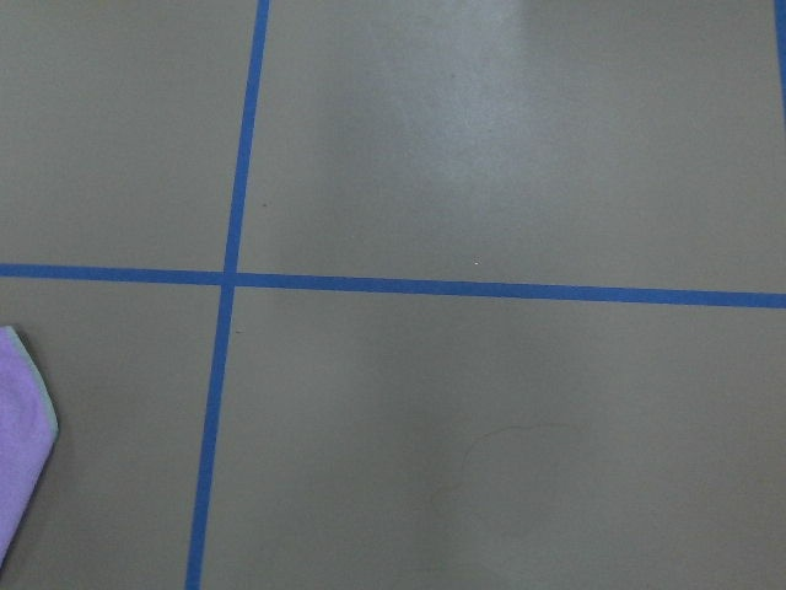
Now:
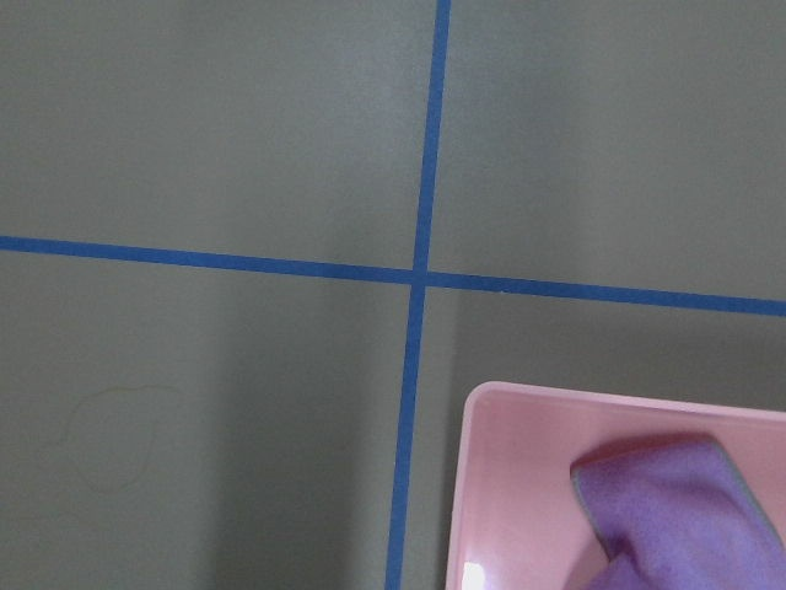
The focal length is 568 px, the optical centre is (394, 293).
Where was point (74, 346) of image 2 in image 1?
[456, 386]
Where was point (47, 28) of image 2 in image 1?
[387, 75]
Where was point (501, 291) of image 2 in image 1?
out of view
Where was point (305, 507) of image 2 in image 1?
[728, 545]
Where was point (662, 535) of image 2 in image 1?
out of view
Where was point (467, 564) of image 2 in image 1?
out of view
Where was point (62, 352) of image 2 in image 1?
[444, 392]
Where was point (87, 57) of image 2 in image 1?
[432, 100]
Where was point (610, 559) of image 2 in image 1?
out of view
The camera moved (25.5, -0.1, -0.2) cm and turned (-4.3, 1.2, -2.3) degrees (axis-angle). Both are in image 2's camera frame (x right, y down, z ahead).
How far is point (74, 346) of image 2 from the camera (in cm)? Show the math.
Same point in image 1: (456, 386)
Lens distortion: small
With the camera's turn undone = (456, 386) rotated by (4.3, -1.2, 2.3) degrees = (441, 345)
Shift in x = 441 - 74 = 367 px
Pixels from centre = 441 - 394 = 47 px
Depth = (focal length × move right - pixels from centre × move ahead) / shift = (568 × 25.5 - 47 × (-0.2)) / 367 = (14484 - (-9.4)) / 367 = 14493.4 / 367 = 39.5 cm
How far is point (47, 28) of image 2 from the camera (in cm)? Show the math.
Same point in image 1: (387, 75)
Lens distortion: small
With the camera's turn undone = (387, 75) rotated by (4.3, -1.2, 2.3) degrees = (385, 24)
Shift in x = 385 - 47 = 338 px
Pixels from centre = 385 - 394 = -9 px
Depth = (focal length × move right - pixels from centre × move ahead) / shift = (568 × 25.5 - (-9) × (-0.2)) / 338 = (14484 - 1.8) / 338 = 14482.2 / 338 = 42.8 cm
